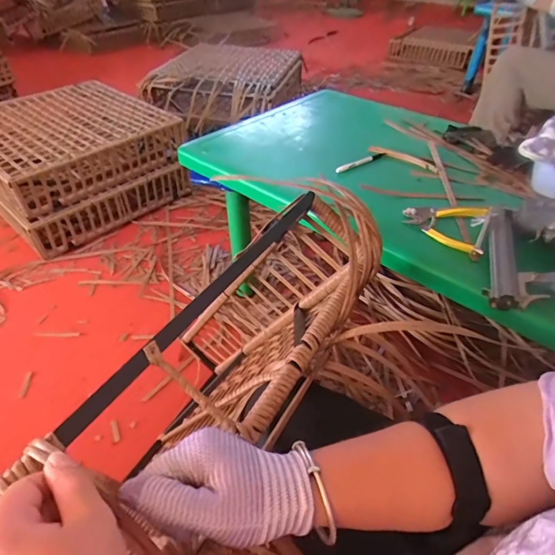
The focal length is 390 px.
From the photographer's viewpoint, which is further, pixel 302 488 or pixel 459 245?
pixel 459 245

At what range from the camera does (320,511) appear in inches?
10.20

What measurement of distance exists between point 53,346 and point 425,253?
1.034 metres

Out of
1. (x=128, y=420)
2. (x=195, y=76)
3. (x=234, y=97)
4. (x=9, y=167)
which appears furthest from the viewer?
(x=195, y=76)

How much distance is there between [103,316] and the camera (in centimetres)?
120.7

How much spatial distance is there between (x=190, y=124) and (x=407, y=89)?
3.595 ft

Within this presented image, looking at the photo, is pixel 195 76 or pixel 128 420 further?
pixel 195 76

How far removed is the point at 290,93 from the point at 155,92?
668mm

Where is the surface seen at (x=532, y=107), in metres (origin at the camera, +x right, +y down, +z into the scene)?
(0.807, -0.539, 1.245)

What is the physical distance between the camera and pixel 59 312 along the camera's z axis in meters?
1.232

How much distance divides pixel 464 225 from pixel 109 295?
106.6cm

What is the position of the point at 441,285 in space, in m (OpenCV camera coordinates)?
(0.249, 0.012, 0.597)

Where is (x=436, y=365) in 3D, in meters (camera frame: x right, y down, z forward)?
(0.411, 0.226, 1.013)

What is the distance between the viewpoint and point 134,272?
4.384 feet

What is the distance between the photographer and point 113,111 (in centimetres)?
159.2

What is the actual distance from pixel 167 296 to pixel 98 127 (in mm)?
726

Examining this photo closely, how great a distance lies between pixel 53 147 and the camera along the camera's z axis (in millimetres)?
1365

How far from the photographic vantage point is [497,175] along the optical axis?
2.422 ft

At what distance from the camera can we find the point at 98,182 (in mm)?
1394

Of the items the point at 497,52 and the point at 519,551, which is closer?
the point at 519,551

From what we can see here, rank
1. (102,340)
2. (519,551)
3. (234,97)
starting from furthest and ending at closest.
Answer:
(234,97) → (102,340) → (519,551)

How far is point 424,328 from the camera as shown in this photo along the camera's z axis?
1.035m

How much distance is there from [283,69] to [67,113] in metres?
1.068
